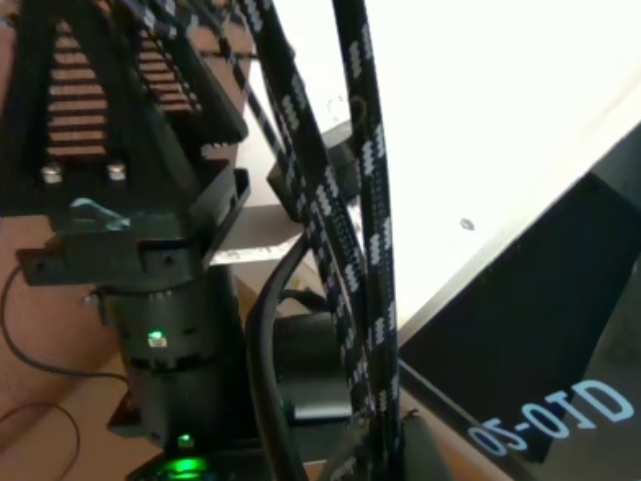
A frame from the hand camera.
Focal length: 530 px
Q1. Report the depth difference of the spot at column 493, row 270 with respect to the spot at column 445, row 25. (in centimeters)
A1. 23.7 centimeters.

Q2. Compare the spot at column 228, row 193 with the spot at column 439, row 202: which one is closer to the camera?
A2. The spot at column 228, row 193.

Q3. What's the spatial distance between the spot at column 165, row 442 and the spot at column 445, row 25? (in centimeters)
A3. 40.0 centimeters.

Q4. Is the spot at column 219, row 413 in excess of 12 centimeters from the lens?
A4. Yes.

Q5. The spot at column 530, row 41 and the spot at column 493, row 270: distance? (in centimeters)
A5. 35.4 centimeters.

